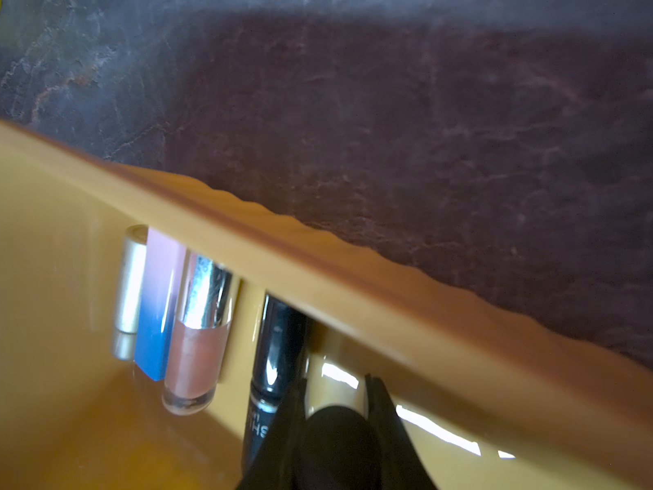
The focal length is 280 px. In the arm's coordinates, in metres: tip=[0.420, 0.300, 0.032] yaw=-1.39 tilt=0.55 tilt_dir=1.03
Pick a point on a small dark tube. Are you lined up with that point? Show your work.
Small dark tube: pixel (284, 324)
Going straight down, the gripper lands at: (350, 375)
Gap right in the picture ≈ -0.018 m
Gap up in the picture ≈ 0.023 m
Picture right, in the arm's axes = (cos(yaw), sin(yaw)) = (cos(-1.39), sin(-1.39)) = (0.180, -0.984)
Picture up, in the arm's axes = (-sin(yaw), cos(yaw)) = (0.984, 0.180)
Move = gap right × picture right + gap up × picture up = -0.018 × (0.180, -0.984) + 0.023 × (0.984, 0.180) = (0.019, 0.022) m
New position = tip + move = (0.420, 0.300) + (0.019, 0.022) = (0.439, 0.322) m
Distance to move = √(0.019² + 0.022²) = 0.029 m
Lined up (within 0.02 m)? 0.029 ≥ 0.02, so no
